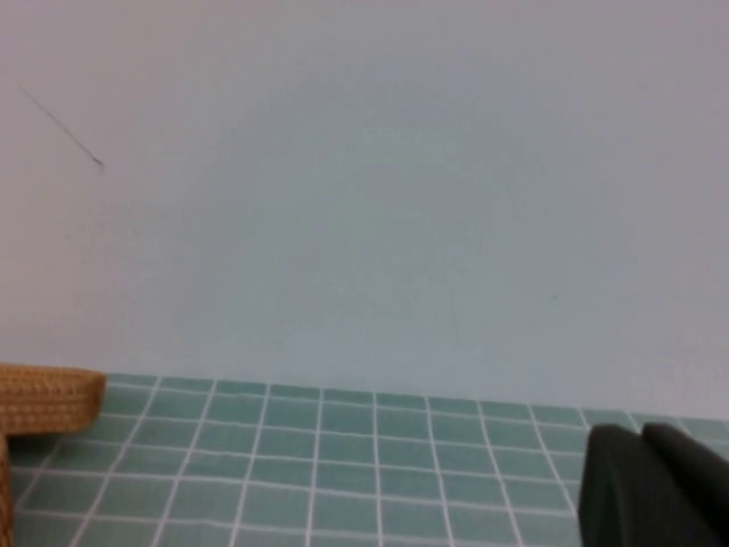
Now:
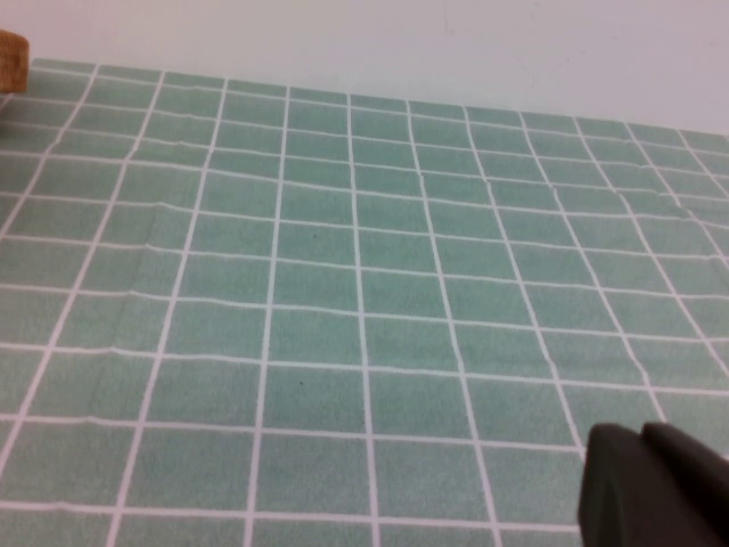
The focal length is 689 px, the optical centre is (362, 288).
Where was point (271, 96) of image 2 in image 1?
[307, 399]
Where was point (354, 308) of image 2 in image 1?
out of view
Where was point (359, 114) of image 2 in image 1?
[383, 413]
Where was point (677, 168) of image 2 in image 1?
hidden
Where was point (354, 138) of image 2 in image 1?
[379, 438]
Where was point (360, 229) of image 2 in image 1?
[384, 538]
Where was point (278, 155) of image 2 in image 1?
[311, 460]
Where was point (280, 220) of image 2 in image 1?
[312, 532]
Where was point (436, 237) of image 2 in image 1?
[456, 544]
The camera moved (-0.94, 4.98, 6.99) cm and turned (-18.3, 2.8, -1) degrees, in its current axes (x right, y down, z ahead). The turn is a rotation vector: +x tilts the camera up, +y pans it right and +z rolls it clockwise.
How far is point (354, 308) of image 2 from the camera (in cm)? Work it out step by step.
Match in image 1: out of view, so can't triangulate
Depth by eye ≈ 36.5 cm
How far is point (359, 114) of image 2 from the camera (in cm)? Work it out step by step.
Match in image 1: (383, 413)
Lens distortion: small
With the camera's turn undone = (383, 413) rotated by (18.3, -2.8, 1) degrees = (349, 191)
Parallax in y = 191 − 114 = 77 px
Pixels from centre = 191 − 288 = -97 px
Depth = (focal length × move down − pixels from centre × move ahead) / parallax = (689 × 4.98 − (-97) × 6.99) / 77 = (3431.22 − (-678.03)) / 77 = 4109.25 / 77 = 53.4 cm
